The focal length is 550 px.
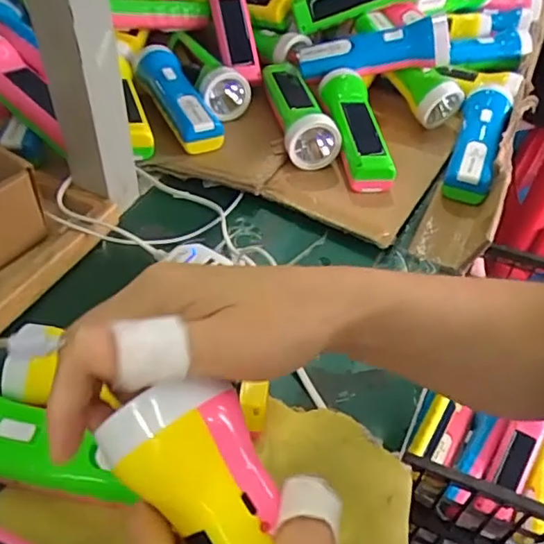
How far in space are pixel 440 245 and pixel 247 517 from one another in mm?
361

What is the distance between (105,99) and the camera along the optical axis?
17.31 inches

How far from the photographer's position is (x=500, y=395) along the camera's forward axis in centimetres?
31.6

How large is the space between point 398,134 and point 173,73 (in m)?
0.255

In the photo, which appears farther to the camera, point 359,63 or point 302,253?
point 359,63

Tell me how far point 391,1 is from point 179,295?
57.8cm

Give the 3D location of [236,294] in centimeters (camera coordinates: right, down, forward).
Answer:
(-1.3, 0.8, 20.6)

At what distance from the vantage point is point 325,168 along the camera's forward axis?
1.840ft

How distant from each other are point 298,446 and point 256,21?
537mm

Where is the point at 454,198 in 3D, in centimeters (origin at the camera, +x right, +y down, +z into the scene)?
(17.8, -7.2, 54.1)

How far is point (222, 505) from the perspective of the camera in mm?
190

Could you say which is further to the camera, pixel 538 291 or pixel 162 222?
pixel 162 222

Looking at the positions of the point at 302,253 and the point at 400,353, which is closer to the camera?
the point at 400,353

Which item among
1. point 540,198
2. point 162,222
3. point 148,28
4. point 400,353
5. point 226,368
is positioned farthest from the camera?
point 540,198

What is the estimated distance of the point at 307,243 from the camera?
49.8 centimetres

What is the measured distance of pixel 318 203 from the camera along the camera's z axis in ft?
1.711

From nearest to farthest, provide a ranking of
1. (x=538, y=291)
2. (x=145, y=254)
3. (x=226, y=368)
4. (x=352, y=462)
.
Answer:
(x=226, y=368), (x=538, y=291), (x=352, y=462), (x=145, y=254)

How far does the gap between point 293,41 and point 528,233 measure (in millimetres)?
998

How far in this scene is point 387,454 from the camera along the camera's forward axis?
357 mm

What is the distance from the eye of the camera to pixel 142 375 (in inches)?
7.00

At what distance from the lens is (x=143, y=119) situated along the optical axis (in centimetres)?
53.6

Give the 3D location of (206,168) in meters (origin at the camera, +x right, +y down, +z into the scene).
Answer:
(-0.063, -0.099, 0.531)

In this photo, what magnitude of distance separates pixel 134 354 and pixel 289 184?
371 mm
